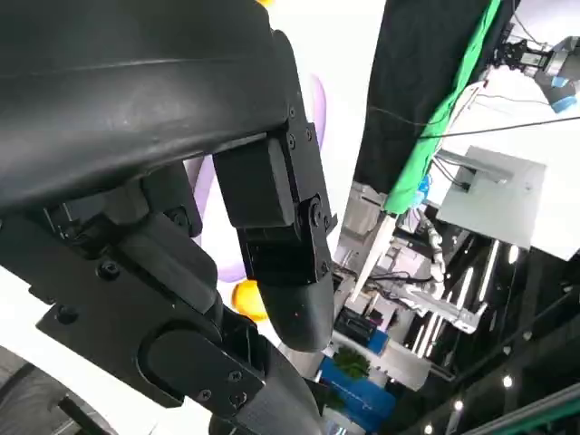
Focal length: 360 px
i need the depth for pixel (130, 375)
7.1 cm.
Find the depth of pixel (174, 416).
40.8 cm.
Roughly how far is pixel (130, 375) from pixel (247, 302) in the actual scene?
34.5 cm.
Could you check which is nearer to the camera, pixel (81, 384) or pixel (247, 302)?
Pixel (81, 384).
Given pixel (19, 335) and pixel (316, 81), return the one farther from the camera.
Pixel (316, 81).
